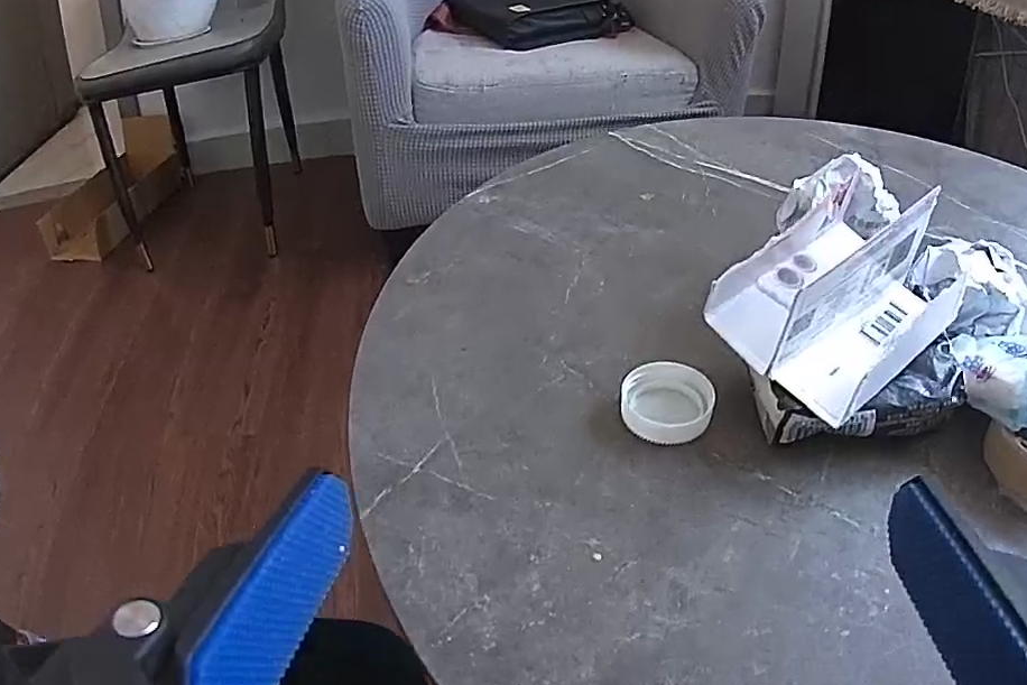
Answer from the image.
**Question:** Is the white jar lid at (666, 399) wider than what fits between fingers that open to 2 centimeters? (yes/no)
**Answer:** yes

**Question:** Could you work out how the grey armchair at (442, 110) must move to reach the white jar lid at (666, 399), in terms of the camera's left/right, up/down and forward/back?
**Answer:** 28.7 centimeters right, 31.2 centimeters down, 79.6 centimeters back

